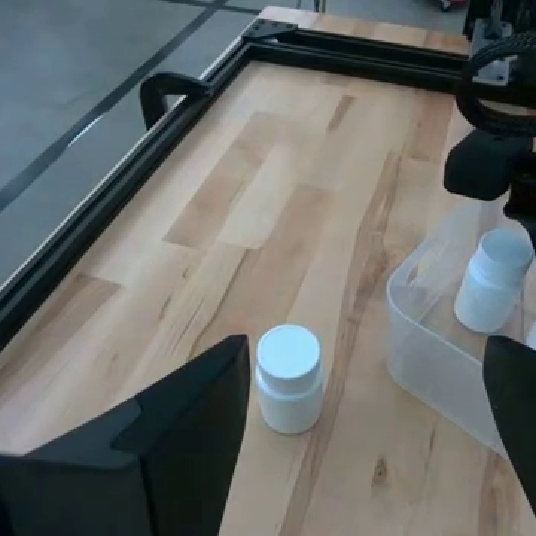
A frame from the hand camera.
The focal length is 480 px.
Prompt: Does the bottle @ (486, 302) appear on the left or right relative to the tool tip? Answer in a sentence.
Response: To line up with the bottle @ (486, 302), the gripper must shift right.

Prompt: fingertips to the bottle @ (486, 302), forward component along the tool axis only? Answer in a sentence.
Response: The axial distance from the jaws to the bottle @ (486, 302) is 8.9 in.

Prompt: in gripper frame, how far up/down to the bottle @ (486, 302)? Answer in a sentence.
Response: The up/down move of the end effector in its own frame that lines it up with the bottle @ (486, 302) is 3.3 in down.

